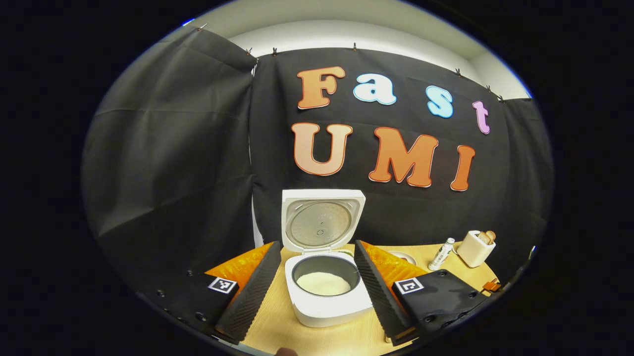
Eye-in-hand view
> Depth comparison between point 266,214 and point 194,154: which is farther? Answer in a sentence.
Given point 266,214 and point 194,154, the farther one from the lens is point 266,214.
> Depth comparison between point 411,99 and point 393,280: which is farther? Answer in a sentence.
Given point 411,99 and point 393,280, the farther one from the lens is point 411,99.
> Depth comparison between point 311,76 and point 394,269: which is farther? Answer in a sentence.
Given point 311,76 and point 394,269, the farther one from the lens is point 311,76.
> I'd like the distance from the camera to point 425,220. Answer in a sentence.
The camera is separated from point 425,220 by 748 mm.
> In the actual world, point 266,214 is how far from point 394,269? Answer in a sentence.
Point 266,214 and point 394,269 are 1036 mm apart.
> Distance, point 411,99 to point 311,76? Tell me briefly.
Straight-line distance, point 411,99 to point 311,76: 598 mm.
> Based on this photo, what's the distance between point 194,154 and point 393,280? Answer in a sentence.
The straight-line distance between point 194,154 and point 393,280 is 763 mm.
